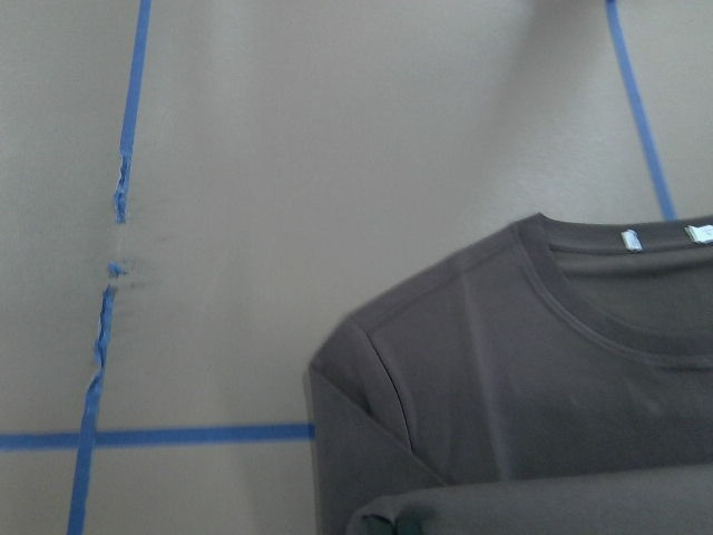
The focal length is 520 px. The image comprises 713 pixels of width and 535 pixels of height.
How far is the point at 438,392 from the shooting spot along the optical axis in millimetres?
330

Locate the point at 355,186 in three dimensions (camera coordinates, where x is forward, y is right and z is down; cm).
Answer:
(38.3, -0.1, -6.2)

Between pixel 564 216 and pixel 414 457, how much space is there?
0.200 m

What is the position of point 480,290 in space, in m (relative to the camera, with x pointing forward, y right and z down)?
(0.355, 0.085, 0.013)

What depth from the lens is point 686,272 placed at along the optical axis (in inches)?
14.19

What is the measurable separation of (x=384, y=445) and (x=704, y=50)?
0.416 m

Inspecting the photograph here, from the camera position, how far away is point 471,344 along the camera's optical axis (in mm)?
341

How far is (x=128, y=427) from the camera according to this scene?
1.054 feet

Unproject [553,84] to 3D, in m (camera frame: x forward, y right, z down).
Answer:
(0.417, 0.158, -0.150)

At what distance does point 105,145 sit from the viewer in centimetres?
39.2

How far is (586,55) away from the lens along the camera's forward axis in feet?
1.403

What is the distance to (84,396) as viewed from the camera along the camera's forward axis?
0.327 meters

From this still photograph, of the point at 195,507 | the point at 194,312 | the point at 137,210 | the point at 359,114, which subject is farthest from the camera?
the point at 359,114

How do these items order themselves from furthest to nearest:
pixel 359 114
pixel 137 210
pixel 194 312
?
pixel 359 114, pixel 137 210, pixel 194 312

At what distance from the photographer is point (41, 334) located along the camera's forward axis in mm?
341

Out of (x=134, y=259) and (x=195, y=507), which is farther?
(x=134, y=259)

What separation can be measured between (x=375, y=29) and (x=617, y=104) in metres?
0.205

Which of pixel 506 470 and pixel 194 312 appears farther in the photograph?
pixel 194 312

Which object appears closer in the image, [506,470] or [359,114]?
[506,470]

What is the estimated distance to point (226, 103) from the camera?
40.7cm

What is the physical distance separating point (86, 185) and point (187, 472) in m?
0.218

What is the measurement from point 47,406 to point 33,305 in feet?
0.228

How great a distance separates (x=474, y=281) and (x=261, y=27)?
0.906ft
